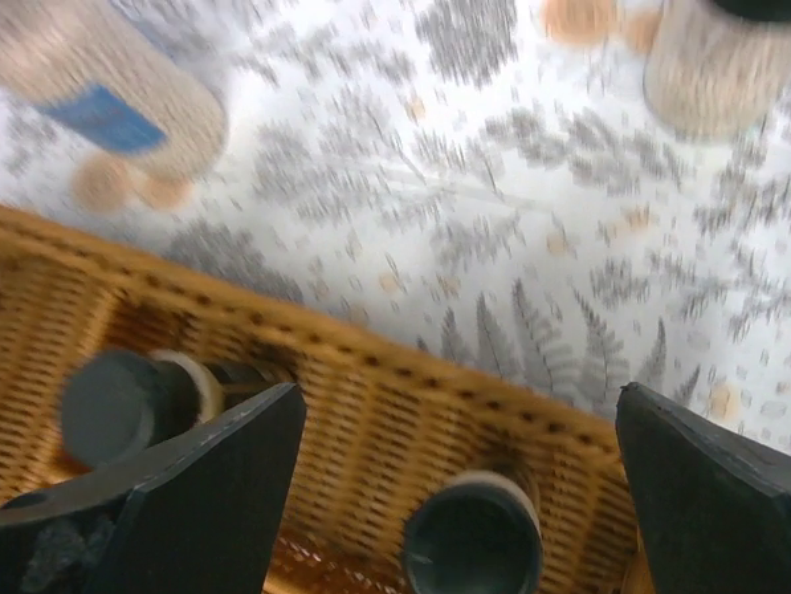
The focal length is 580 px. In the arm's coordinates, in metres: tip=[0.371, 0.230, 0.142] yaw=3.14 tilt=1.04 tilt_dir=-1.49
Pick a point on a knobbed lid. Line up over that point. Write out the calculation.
Knobbed lid: pixel (133, 398)
Going straight down, the gripper lands at: (488, 402)
Gap right in the picture ≈ -0.110 m
Gap up in the picture ≈ 0.001 m
Picture right, in the arm's axes = (cos(yaw), sin(yaw)) = (cos(3.14), sin(3.14)) = (-1.000, 0.002)
Picture up, in the arm's axes = (-sin(yaw), cos(yaw)) = (-0.002, -1.000)
Move = gap right * picture right + gap up * picture up = -0.110 * (-1.000, 0.002) + 0.001 * (-0.002, -1.000) = (0.110, -0.001) m
Goal = tip + move = (0.371, 0.230) + (0.110, -0.001) = (0.481, 0.229) m
Length of the move = sqrt(0.110^2 + (-0.001)^2) = 0.110 m
Lined up before moving (within 0.02 m)? 0.110 >= 0.02, so no
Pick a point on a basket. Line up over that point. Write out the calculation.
Basket: pixel (19, 295)
Going straight down, the gripper lands at: (488, 402)
Gap right in the picture ≈ -0.265 m
Gap up in the picture ≈ 0.063 m
Picture right, in the arm's axes = (cos(yaw), sin(yaw)) = (cos(3.14), sin(3.14)) = (-1.000, 0.002)
Picture up, in the arm's axes = (-sin(yaw), cos(yaw)) = (-0.002, -1.000)
Move = gap right * picture right + gap up * picture up = -0.265 * (-1.000, 0.002) + 0.063 * (-0.002, -1.000) = (0.265, -0.064) m
Goal = tip + move = (0.371, 0.230) + (0.265, -0.064) = (0.636, 0.166) m
Length of the move = sqrt(0.265^2 + (-0.064)^2) = 0.273 m
Lined up before moving (within 0.02 m)? 0.273 >= 0.02, so no
